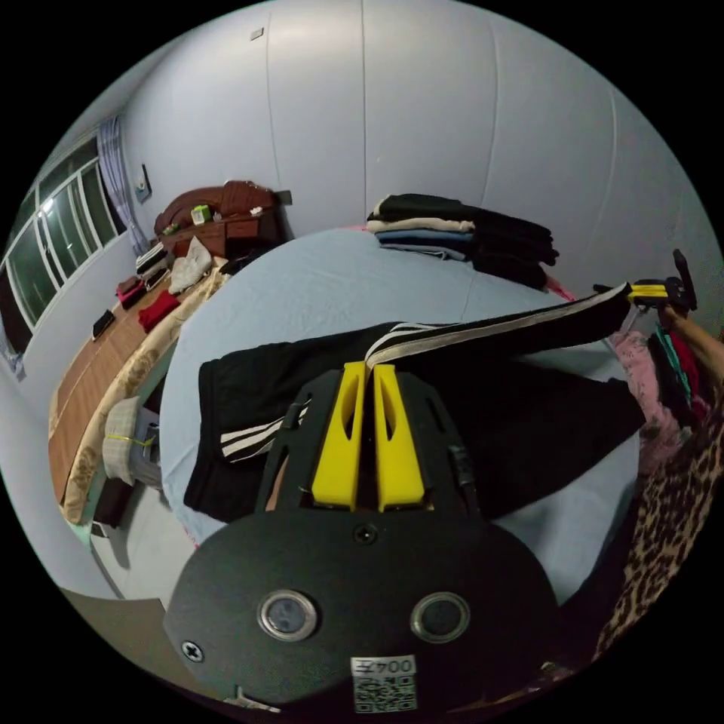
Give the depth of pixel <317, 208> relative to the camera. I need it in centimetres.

106.3 cm

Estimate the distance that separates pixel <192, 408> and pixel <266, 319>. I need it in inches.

10.8 in

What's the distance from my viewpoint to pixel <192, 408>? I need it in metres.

0.346 m

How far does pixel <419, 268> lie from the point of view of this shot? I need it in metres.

0.634 m

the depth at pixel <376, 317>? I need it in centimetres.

48.7 cm

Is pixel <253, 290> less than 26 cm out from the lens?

Nope

